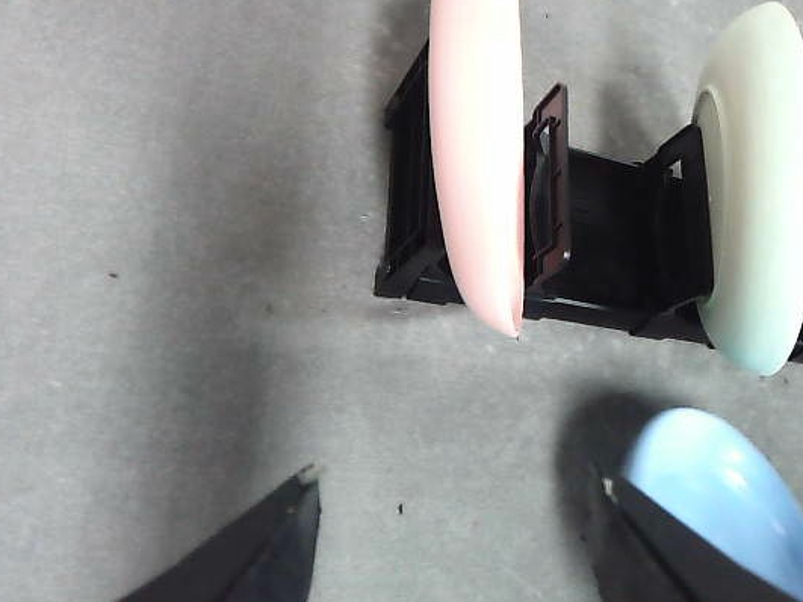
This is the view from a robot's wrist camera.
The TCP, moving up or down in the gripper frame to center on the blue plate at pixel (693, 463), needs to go 14.8 cm down.
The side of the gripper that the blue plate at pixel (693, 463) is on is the right.
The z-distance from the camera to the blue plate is 40.2 cm.
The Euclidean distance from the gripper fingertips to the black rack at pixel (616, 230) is 36.0 cm.
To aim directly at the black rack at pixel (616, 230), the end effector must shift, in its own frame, down.
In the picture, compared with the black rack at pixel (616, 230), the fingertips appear lower.
